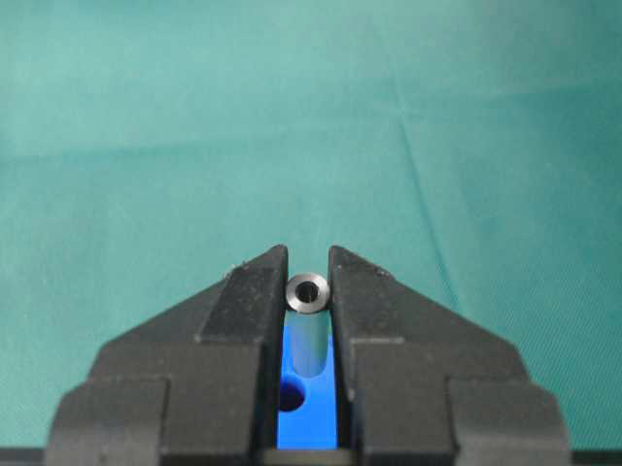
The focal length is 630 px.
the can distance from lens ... Not in frame.
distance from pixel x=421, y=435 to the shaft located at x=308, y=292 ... 2.8 in.
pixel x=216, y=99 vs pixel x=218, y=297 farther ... Pixel x=216, y=99.
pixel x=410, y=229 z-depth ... 12.3 in.
